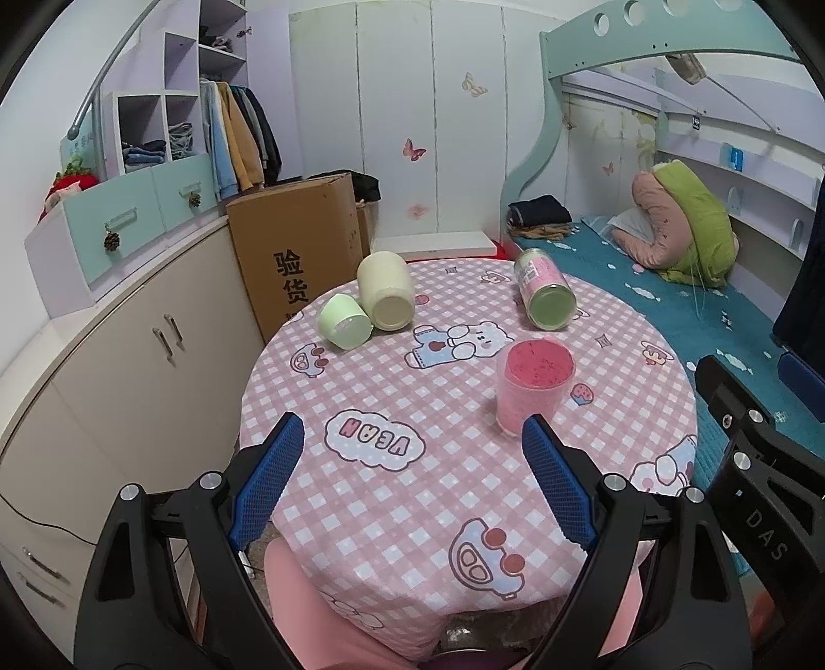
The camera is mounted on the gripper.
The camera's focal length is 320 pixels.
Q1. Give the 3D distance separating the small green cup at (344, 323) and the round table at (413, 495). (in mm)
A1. The small green cup at (344, 323) and the round table sit about 215mm from each other.

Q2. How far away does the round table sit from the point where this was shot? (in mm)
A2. The camera's distance to the round table comes out to 229mm.

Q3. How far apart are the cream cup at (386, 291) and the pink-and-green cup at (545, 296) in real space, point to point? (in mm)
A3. The estimated distance from the pink-and-green cup at (545, 296) to the cream cup at (386, 291) is 198mm.

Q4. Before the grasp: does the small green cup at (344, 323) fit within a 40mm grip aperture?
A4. No

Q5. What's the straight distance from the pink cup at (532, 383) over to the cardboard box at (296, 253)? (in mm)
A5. The pink cup at (532, 383) and the cardboard box are 1055mm apart.

